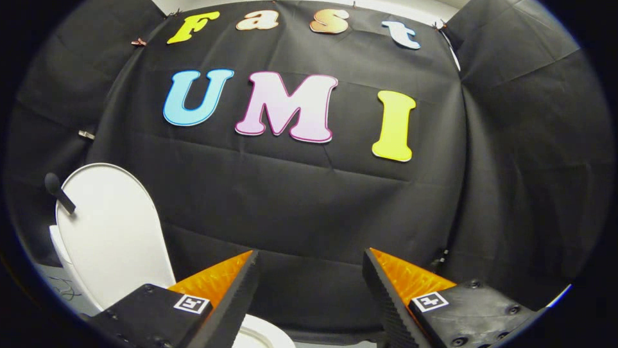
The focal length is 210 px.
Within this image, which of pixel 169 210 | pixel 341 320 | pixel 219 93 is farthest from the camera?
pixel 219 93

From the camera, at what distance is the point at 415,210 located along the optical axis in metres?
0.722

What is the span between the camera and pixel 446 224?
0.760 metres

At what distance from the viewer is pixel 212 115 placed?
790mm

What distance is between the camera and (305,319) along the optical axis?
0.620m

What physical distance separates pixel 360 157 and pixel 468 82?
86.7 centimetres

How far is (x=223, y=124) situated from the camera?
77.8cm

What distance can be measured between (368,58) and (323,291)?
1.166 metres

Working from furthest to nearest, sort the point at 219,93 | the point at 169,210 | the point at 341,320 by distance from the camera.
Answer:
the point at 219,93, the point at 169,210, the point at 341,320

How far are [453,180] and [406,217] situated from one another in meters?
0.317

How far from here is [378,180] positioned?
2.393 feet

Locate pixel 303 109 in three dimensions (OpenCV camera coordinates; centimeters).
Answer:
(-2.3, -28.4, 77.4)

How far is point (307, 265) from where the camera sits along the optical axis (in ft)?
2.183

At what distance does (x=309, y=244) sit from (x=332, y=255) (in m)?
0.091

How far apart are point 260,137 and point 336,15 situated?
99.4cm

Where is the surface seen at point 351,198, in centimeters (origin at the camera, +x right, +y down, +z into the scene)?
(14.5, 9.6, 71.1)

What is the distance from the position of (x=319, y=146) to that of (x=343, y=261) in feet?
1.566

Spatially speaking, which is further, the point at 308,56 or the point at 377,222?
the point at 308,56

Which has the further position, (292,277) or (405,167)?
(405,167)

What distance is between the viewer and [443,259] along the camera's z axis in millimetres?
755

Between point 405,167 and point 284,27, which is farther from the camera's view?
point 284,27

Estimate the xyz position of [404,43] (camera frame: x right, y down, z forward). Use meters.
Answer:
(0.548, -0.859, 0.892)

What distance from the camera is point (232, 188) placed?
72.5cm
